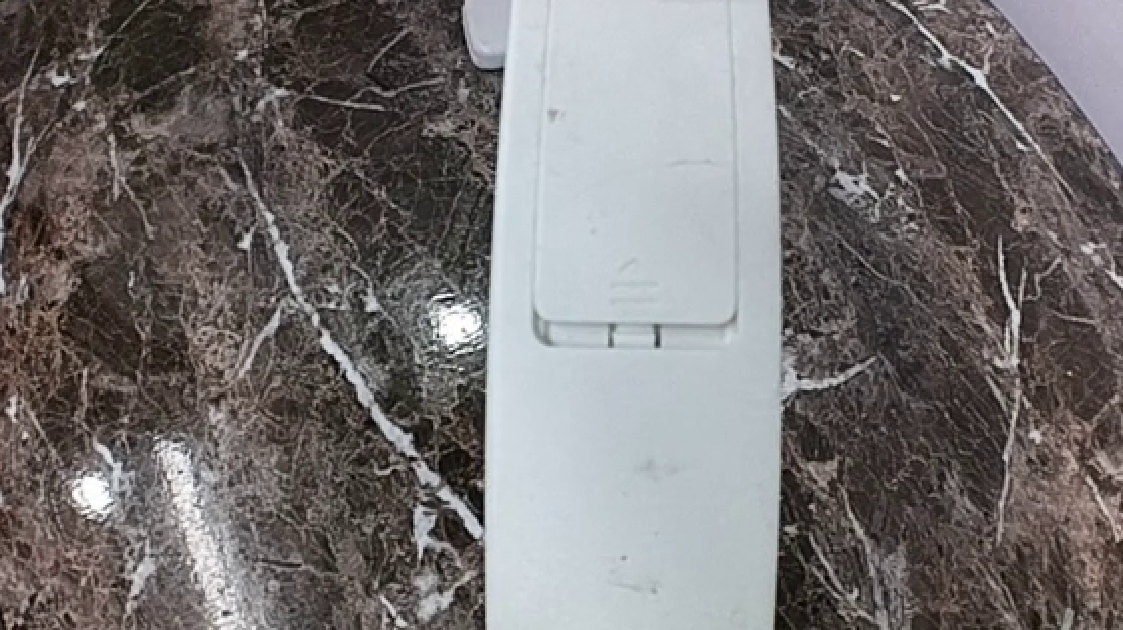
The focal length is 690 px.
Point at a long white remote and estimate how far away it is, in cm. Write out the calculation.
Location: (636, 258)
Edges: (488, 377), (777, 377)
Size in pixels = 777 - 488 = 289 px
Physical size ~ 3.4 cm
Distance from the camera = focal length * physical size / size in pixels = 690 * 3.4 / 289 = 8.1 cm
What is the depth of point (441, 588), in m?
0.24
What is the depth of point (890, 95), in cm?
37.2
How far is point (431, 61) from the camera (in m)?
0.33
